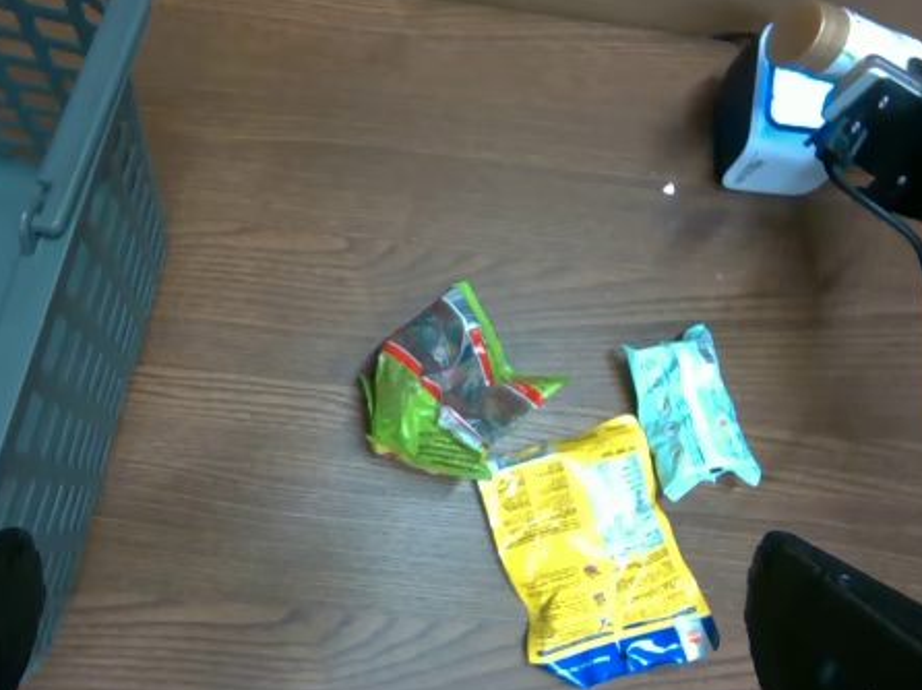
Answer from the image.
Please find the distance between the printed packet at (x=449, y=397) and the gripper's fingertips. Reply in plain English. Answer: The Euclidean distance from the gripper fingertips to the printed packet at (x=449, y=397) is 0.381m.
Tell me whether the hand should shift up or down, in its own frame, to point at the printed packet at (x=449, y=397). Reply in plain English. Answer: In the gripper's own frame, the vertical direction toward the printed packet at (x=449, y=397) is down.
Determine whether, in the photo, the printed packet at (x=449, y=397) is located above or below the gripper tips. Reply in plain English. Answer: In the photo, the printed packet at (x=449, y=397) is above the gripper tips.
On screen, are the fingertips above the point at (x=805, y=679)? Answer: Yes.
